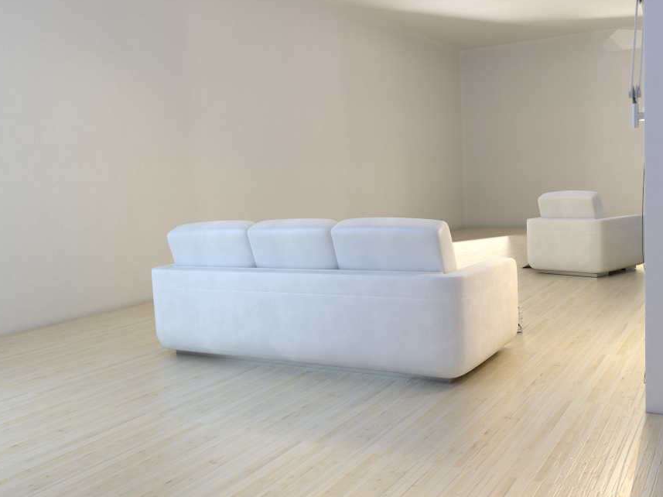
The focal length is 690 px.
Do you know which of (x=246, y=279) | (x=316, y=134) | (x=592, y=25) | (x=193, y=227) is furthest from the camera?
(x=592, y=25)

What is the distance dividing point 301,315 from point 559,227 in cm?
394

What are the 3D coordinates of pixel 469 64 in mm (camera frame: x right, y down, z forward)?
(2773, -3697, 13776)

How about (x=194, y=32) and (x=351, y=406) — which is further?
(x=194, y=32)

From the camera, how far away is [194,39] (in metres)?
7.26

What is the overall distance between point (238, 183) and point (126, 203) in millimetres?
1676

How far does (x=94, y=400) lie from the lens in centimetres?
357

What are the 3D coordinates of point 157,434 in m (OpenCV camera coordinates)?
(-0.76, 0.81, 3.02)

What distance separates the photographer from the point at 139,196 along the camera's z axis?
21.7 feet

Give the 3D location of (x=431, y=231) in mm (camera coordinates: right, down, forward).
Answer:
(503, -88, 3442)

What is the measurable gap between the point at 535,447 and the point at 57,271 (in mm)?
4503

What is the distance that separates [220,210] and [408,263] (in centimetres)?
439

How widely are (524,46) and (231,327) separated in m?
11.0

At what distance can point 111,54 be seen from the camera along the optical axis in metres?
6.33

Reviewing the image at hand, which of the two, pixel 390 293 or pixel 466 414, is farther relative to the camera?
pixel 390 293

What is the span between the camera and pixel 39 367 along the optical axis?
434 centimetres

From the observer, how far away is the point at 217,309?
413cm

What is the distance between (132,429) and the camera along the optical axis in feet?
10.2

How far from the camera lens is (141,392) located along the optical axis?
3.66 metres

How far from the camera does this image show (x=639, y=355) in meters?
3.83

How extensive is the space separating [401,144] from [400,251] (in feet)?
26.9

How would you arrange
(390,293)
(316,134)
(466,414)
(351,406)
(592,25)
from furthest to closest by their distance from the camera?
(592,25) → (316,134) → (390,293) → (351,406) → (466,414)

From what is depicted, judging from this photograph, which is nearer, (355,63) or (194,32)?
(194,32)
